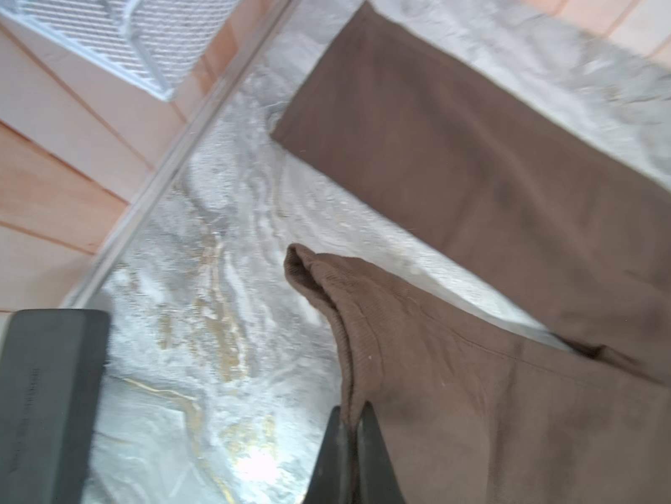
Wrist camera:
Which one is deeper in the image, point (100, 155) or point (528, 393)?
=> Point (100, 155).
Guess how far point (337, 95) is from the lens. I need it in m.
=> 0.335 metres.
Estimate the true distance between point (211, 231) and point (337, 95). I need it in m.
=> 0.202 metres.
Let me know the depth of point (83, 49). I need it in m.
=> 0.178 metres.
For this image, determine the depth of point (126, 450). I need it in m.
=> 0.250 metres.
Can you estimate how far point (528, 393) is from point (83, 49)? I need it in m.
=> 0.404 metres.
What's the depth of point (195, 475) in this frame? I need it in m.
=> 0.243 metres.
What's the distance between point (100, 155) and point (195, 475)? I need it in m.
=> 0.300 metres.
